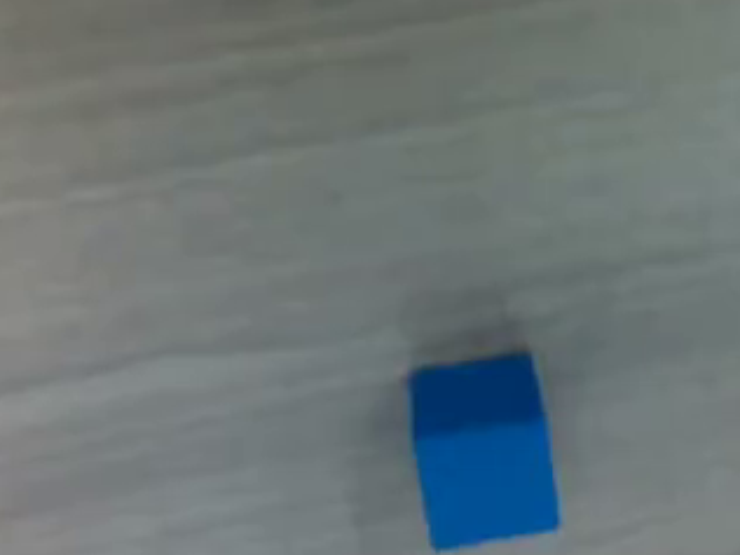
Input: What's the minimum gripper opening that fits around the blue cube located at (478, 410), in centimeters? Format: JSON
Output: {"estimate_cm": 2.5}
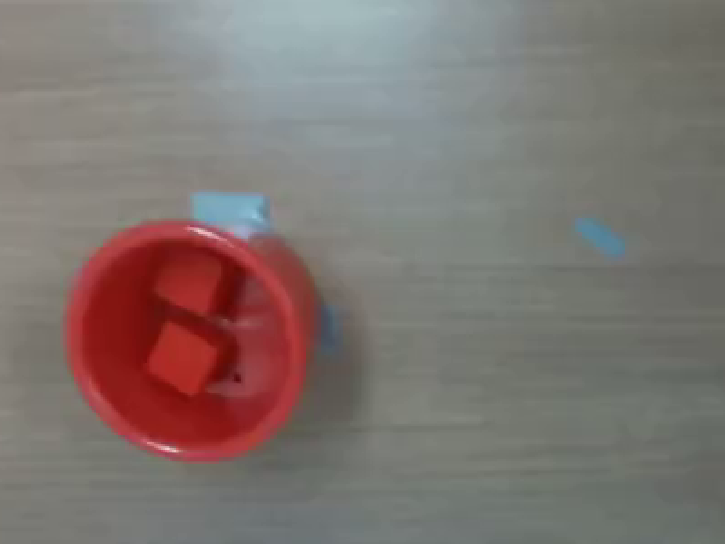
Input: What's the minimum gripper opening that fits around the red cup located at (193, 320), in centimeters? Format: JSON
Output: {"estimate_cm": 9.6}
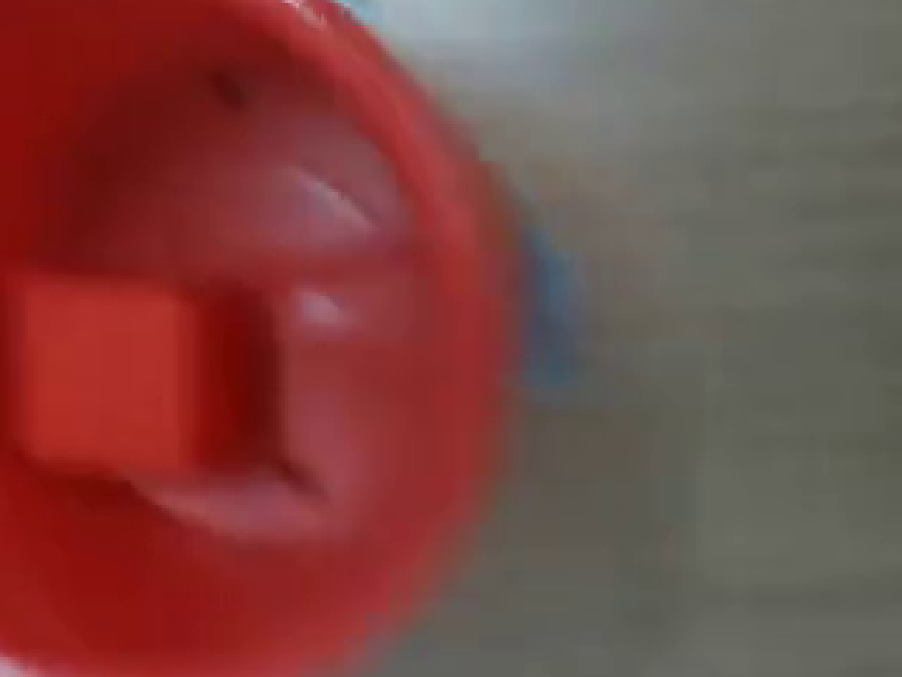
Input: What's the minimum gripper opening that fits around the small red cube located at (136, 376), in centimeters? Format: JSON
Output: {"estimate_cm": 3.7}
